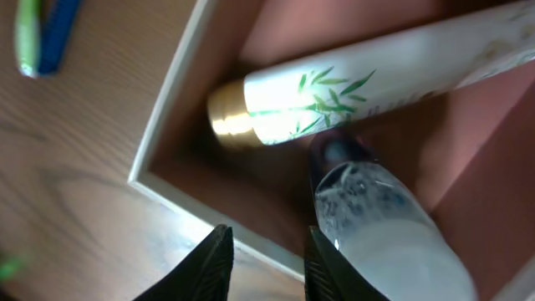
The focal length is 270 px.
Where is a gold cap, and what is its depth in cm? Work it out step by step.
Position in the image: (231, 121)
Opposite edges: (222, 87), (241, 147)
Span in pixels = √((241 − 222)² + (147 − 87)²) = 63 px
Physical span ≈ 4.0 cm
Depth = focal length × physical span / span in pixels = 270 × 4.0 / 63 = 17.1 cm
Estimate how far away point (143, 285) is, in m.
0.260
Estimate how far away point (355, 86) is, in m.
0.145
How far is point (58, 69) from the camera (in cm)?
22.0
